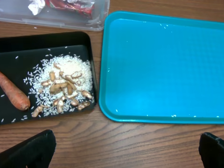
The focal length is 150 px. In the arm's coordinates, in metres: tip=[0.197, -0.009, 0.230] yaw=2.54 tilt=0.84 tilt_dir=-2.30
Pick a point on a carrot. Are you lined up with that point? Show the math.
Carrot: at (9, 89)
Going straight down, the gripper lands at: (110, 141)
Gap right in the image ≈ -0.206 m
Gap up in the image ≈ 0.095 m
Image right, in the arm's axes = (cos(yaw), sin(yaw)) = (cos(2.54), sin(2.54)) = (-0.824, 0.566)
Image up, in the arm's axes = (-sin(yaw), cos(yaw)) = (-0.566, -0.824)
Move = gap right * image right + gap up * image up = -0.206 * (-0.824, 0.566) + 0.095 * (-0.566, -0.824) = (0.116, -0.195) m
New position = tip + move = (0.197, -0.009) + (0.116, -0.195) = (0.313, -0.204) m
Length of the move = sqrt(0.116^2 + (-0.195)^2) = 0.227 m
Lined up (within 0.02 m)? 0.227 >= 0.02, so no
